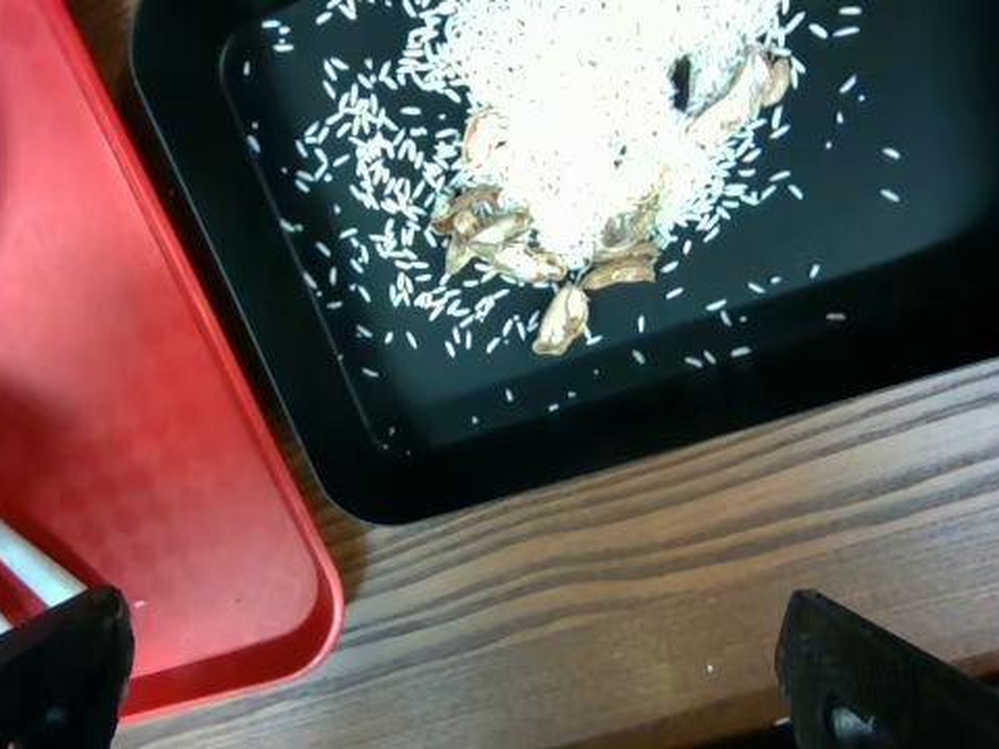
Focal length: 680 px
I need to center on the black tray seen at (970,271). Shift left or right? Easy: right.
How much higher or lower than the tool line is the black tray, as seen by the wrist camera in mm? Moving 8 mm up aligns it.
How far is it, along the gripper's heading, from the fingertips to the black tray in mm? The black tray: 150 mm.
